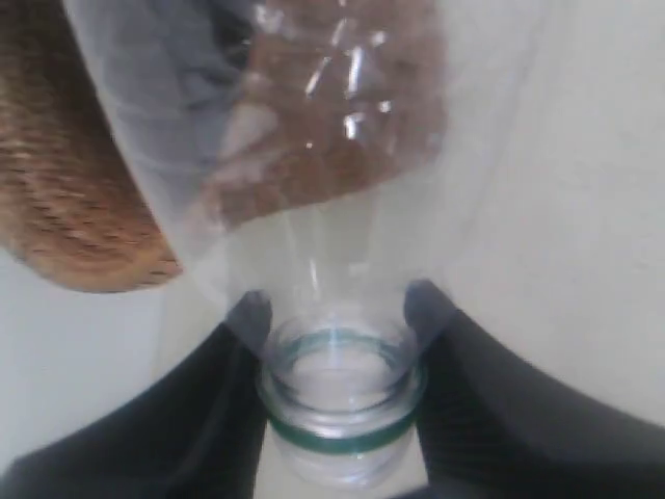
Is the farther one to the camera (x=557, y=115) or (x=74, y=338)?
(x=74, y=338)

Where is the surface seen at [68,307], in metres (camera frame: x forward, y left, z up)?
(0.446, 0.227, -0.070)

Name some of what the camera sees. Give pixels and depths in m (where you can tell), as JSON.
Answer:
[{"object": "basket", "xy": [73, 198], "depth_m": 0.288}, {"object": "clear bottle", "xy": [339, 390]}]

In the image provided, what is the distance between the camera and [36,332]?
1.408ft

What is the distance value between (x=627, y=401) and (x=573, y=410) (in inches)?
12.42

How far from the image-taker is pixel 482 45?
34.8 centimetres

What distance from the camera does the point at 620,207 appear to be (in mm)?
329

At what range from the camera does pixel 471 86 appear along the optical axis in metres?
0.351

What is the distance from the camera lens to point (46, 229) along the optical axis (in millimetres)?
261

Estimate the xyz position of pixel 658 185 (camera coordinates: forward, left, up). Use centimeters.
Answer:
(31.8, -20.1, 2.5)

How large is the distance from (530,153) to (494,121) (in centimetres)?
3.3

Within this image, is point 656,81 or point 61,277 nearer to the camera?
point 61,277

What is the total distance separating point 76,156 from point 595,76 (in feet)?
1.075

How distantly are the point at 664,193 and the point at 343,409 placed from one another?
298mm

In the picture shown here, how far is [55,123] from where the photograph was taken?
1.034ft

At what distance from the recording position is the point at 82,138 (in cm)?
31.9

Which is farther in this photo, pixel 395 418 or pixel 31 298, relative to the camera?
pixel 31 298

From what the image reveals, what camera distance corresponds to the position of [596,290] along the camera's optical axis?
339mm
